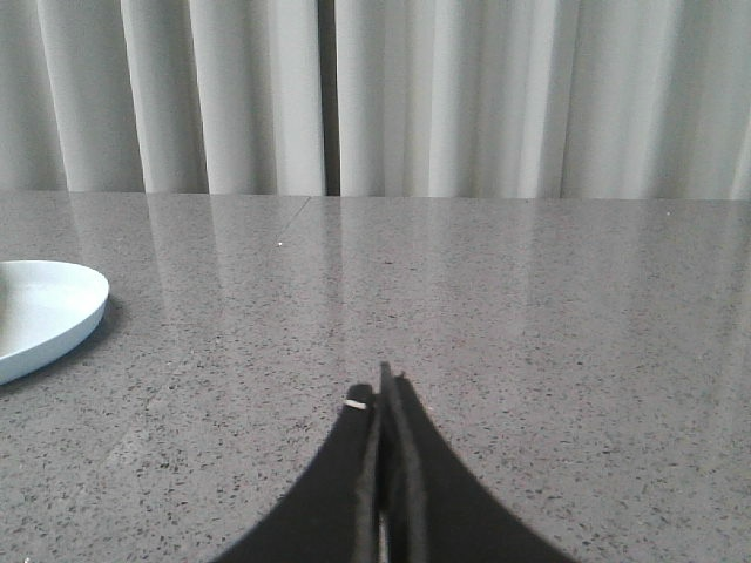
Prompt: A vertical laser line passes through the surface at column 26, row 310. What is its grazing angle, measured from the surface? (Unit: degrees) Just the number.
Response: 89

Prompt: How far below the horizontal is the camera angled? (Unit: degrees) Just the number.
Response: 22

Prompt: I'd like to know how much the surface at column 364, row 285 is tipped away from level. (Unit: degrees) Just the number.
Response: 0

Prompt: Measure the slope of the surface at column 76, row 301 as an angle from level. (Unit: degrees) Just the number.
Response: 24

